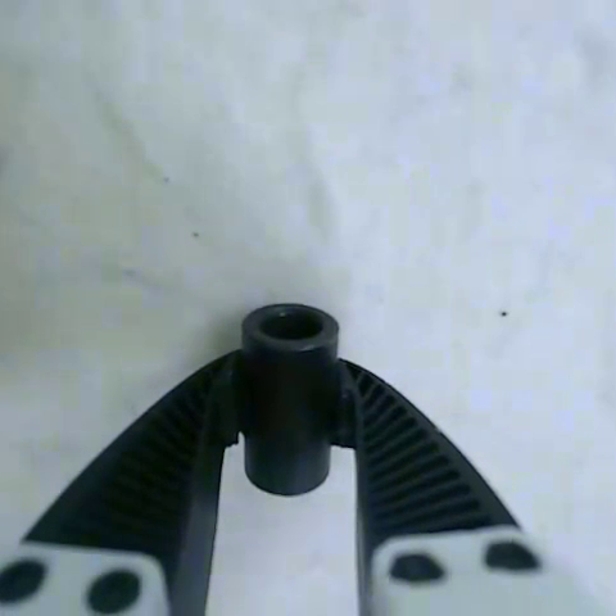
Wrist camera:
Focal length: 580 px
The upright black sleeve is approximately 2.2 cm in width.
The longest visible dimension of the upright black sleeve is 4.2 cm.
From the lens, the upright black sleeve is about 11.5 cm away.
